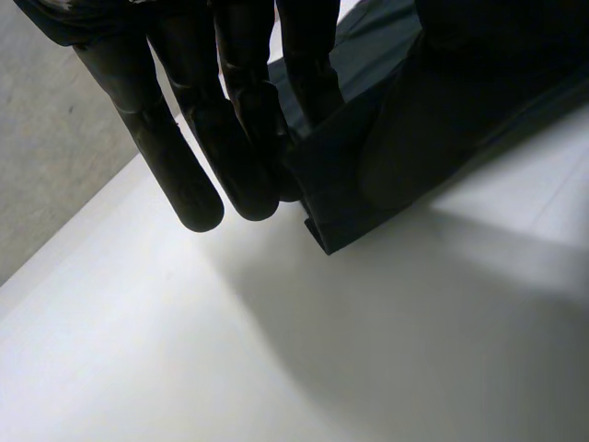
Operator: what is distance of point (93,278) to the camera
(Unit: millimeters) A rough figure will do.
Robot: 289 millimetres, roughly.
Operator: i need the depth for point (466,378)
(Unit: millimeters) A rough figure will do.
Robot: Maybe 93 millimetres.
Operator: Tell me the distance between the camera and point (425,407). (Unit: millimeters) A rough figure will do.
Robot: I'd estimate 95 millimetres.
Operator: how far away is point (32,122) from the camera in this shot
(Unit: millimeters) A rough figure will do.
Robot: 472 millimetres from the camera.
